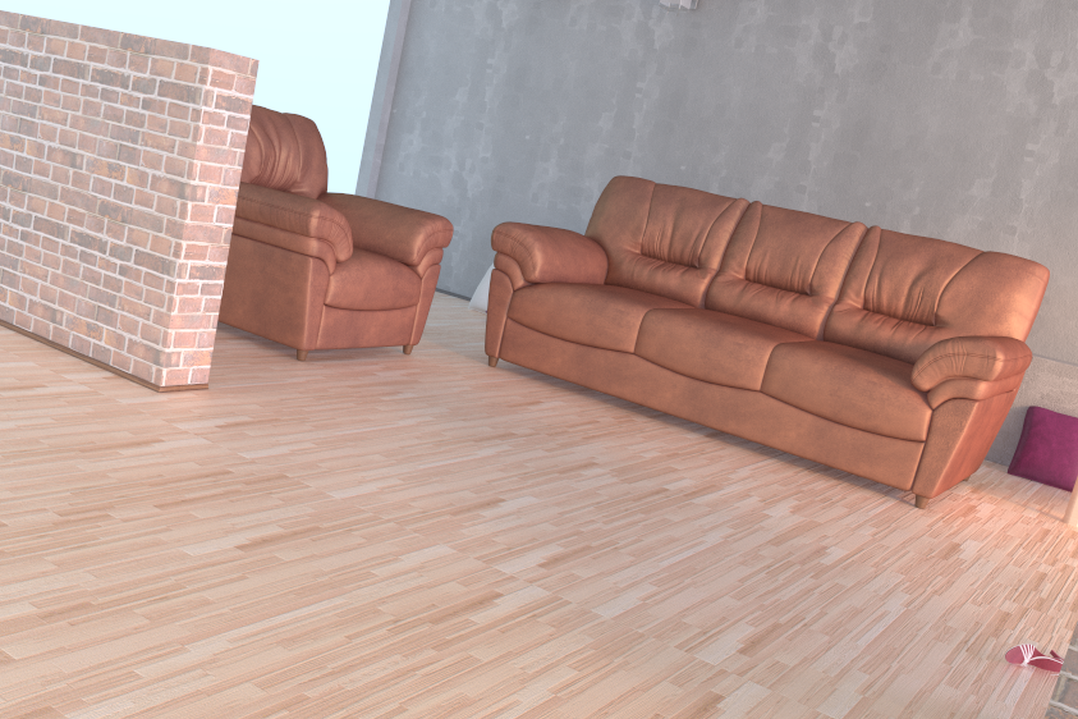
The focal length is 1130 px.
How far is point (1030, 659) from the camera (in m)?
2.69
